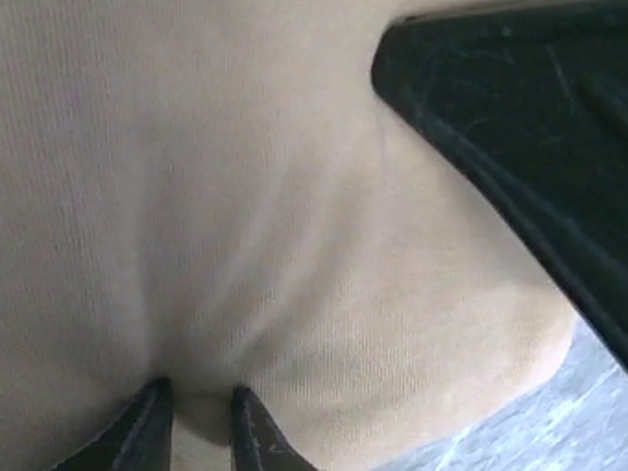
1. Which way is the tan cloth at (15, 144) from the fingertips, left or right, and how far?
26 mm left, roughly.
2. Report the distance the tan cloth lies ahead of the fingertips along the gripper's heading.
Approximately 6 mm.
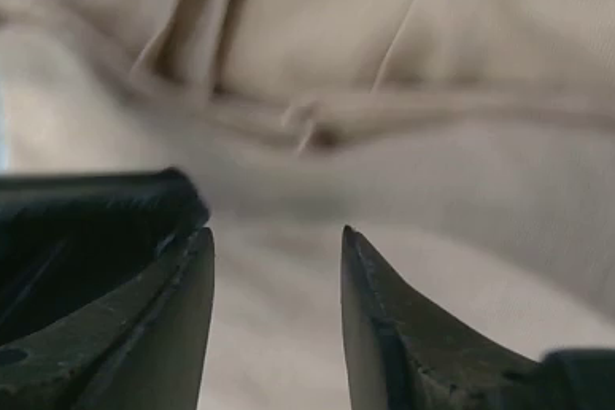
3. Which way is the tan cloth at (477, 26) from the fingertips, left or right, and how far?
47 mm right, roughly.
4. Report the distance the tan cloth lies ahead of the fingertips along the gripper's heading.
Approximately 36 mm.
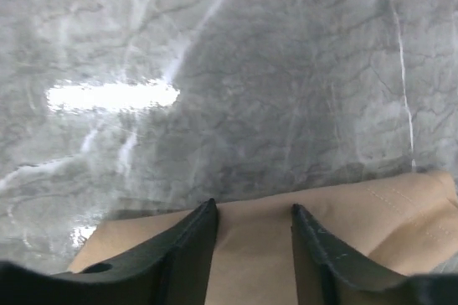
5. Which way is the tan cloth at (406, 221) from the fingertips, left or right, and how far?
76 mm right, roughly.
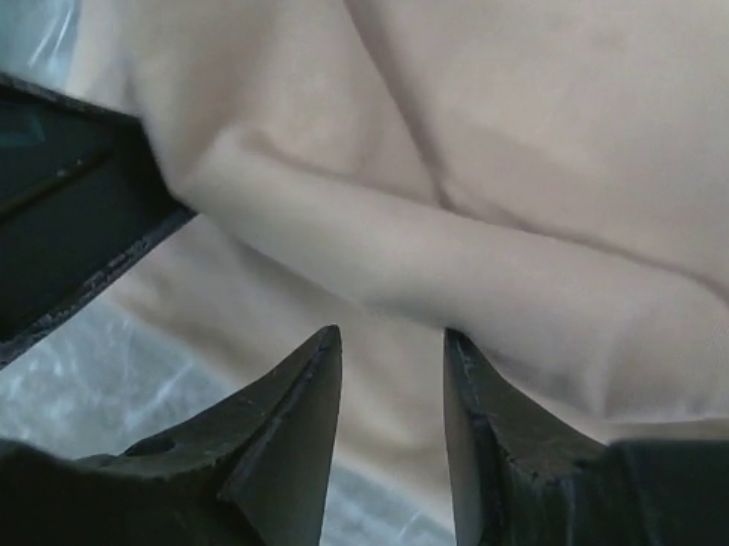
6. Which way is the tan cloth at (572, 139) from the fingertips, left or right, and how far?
48 mm right, roughly.
